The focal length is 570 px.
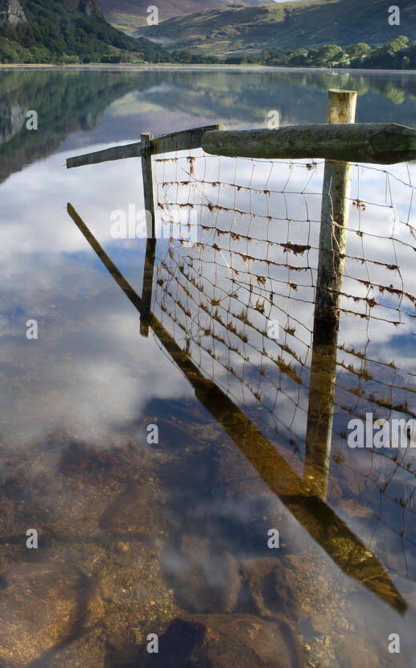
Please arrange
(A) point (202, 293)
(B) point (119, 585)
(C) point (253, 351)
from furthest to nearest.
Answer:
(A) point (202, 293) → (C) point (253, 351) → (B) point (119, 585)

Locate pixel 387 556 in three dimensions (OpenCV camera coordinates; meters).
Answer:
(1.26, 1.55, 4.45)

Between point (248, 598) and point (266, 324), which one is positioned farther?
point (266, 324)

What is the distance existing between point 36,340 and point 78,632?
4.25 m

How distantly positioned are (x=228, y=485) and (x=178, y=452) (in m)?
0.61

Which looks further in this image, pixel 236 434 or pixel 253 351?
pixel 253 351

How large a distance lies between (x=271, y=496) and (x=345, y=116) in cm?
440

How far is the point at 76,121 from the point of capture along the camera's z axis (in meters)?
29.4

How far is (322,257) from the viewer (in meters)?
6.95

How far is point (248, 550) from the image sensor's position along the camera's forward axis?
4422 mm

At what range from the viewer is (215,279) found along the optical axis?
9600mm

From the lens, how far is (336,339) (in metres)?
7.44

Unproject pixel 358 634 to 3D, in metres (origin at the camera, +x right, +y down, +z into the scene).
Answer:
(0.90, 1.82, 3.88)

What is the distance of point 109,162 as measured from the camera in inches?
789

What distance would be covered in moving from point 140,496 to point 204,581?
959 millimetres

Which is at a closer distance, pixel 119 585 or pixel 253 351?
pixel 119 585

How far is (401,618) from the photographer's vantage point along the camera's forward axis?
4.01 meters

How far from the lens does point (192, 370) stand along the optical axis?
696 cm

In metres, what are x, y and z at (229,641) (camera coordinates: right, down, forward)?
(0.11, 1.84, 3.76)

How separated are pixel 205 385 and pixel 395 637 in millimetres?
3256

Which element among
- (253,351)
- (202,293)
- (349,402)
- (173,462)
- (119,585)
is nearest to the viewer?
(119,585)

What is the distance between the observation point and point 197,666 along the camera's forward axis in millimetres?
3627

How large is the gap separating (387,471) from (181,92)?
4882 cm
